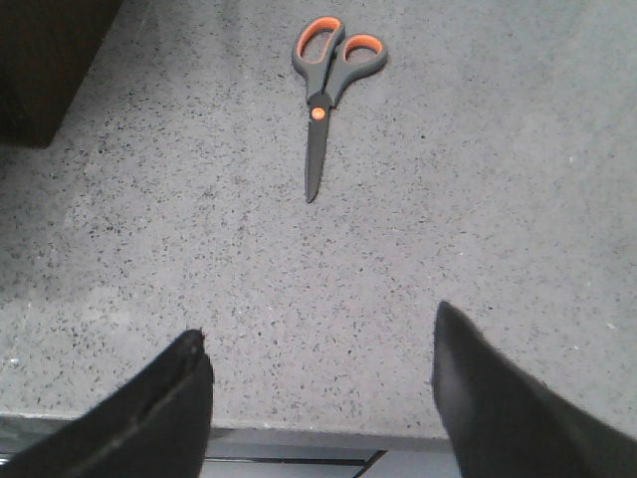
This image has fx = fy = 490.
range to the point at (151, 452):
80 millimetres.
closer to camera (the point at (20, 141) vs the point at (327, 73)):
The point at (20, 141).
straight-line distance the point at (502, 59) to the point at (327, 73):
162 millimetres.
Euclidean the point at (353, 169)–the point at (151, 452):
286 millimetres.
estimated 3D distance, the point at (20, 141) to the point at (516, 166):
347 millimetres.
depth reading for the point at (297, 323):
280 millimetres.
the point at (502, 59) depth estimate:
439 millimetres.
